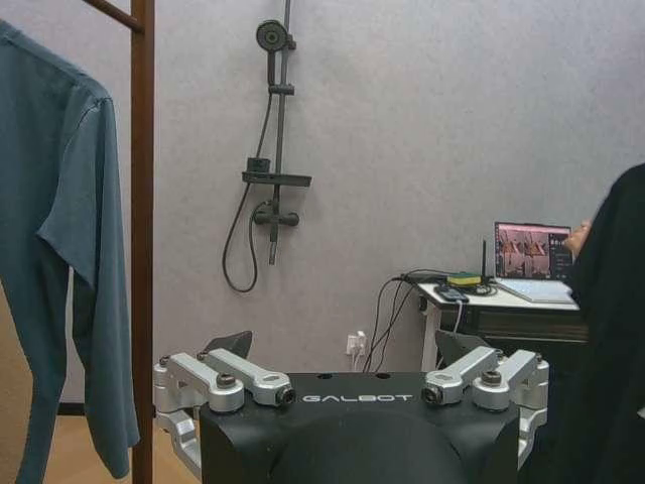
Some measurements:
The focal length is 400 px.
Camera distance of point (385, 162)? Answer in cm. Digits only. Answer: 174.3
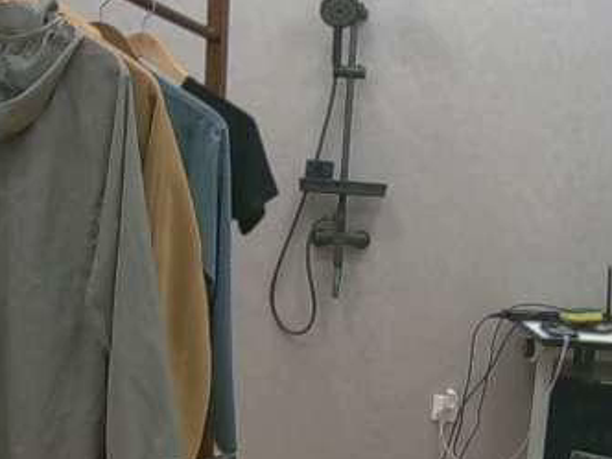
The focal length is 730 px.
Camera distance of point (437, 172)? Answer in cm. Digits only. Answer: 241.9
